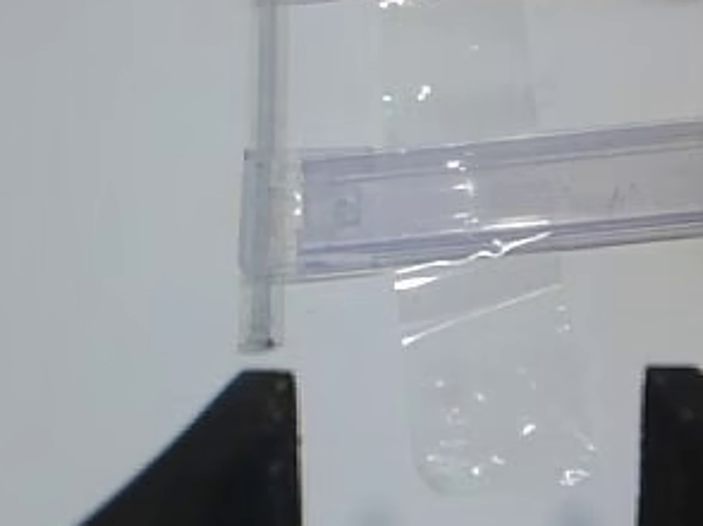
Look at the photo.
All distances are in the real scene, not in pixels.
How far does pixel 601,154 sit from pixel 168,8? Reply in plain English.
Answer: I get 14.9 cm.
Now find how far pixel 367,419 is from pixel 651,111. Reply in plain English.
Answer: Roughly 12.3 cm.
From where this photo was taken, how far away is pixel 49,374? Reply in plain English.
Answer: 32.1 cm from the camera.
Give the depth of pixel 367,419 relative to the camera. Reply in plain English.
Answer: 30.1 cm from the camera.
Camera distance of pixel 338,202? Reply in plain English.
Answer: Maybe 33.4 cm.
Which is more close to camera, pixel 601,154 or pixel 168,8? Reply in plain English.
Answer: Looks like pixel 601,154.
